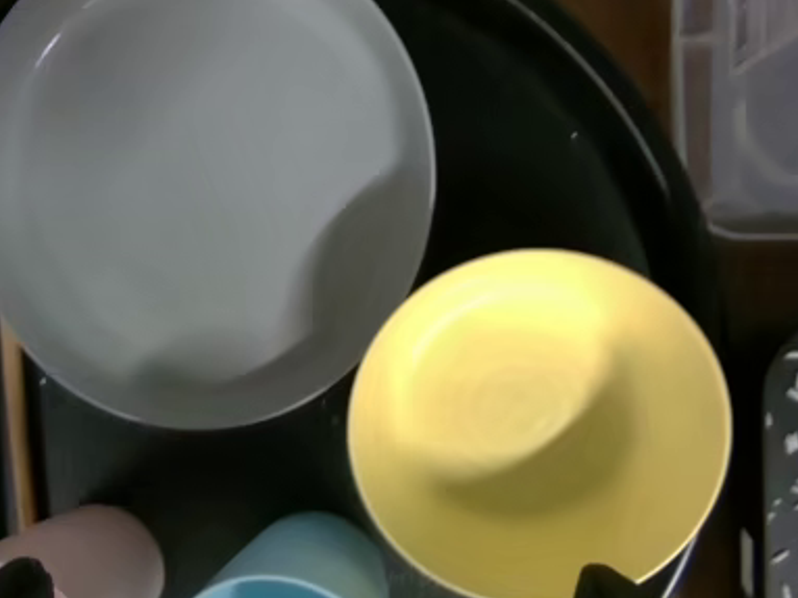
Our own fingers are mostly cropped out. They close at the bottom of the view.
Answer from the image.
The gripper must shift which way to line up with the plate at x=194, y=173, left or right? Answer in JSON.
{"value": "left"}
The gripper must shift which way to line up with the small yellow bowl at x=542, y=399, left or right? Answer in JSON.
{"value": "right"}
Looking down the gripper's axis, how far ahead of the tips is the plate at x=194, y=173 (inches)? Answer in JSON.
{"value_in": 8.0}
